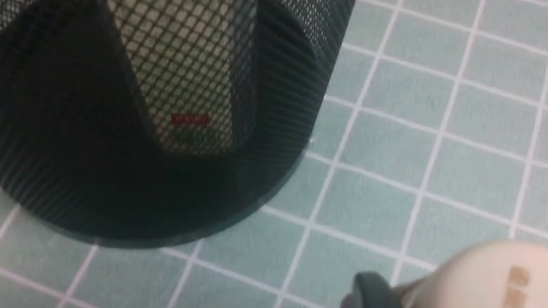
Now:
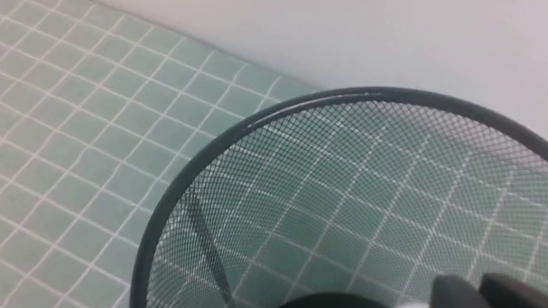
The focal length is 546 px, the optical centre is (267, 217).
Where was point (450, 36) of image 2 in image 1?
out of view
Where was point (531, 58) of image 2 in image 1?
out of view
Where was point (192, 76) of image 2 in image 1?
out of view
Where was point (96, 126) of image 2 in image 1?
out of view
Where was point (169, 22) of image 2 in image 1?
out of view
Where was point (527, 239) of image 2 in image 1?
out of view
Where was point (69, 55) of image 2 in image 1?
out of view
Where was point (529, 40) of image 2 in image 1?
out of view
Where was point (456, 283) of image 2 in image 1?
on the gripper
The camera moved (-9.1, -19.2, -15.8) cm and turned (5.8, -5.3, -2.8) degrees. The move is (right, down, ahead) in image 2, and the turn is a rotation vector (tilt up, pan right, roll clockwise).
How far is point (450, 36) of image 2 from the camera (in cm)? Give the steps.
Match in image 1: out of view, so can't triangulate
Estimated depth ≈ 49.9 cm
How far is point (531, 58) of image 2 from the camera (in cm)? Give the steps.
Match in image 1: out of view, so can't triangulate
Estimated depth ≈ 47.1 cm
